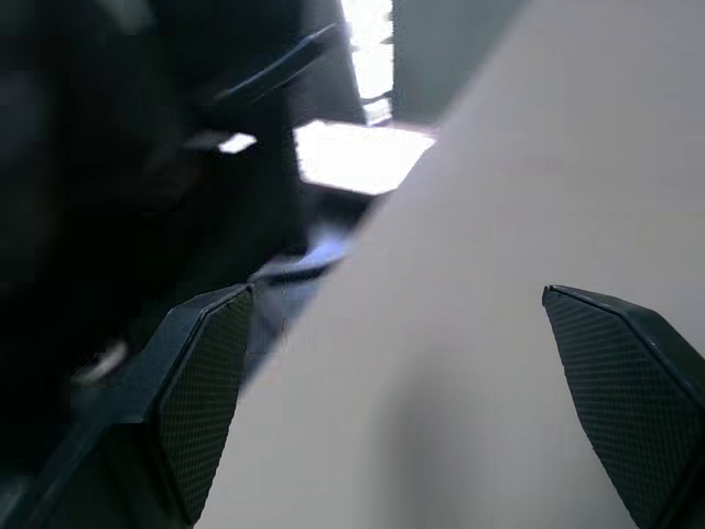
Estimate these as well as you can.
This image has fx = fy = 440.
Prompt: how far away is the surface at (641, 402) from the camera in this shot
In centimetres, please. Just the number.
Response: 6.9

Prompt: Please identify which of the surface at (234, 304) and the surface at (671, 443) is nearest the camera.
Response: surface at (671, 443)

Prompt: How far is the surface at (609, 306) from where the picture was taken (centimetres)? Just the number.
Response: 7.7

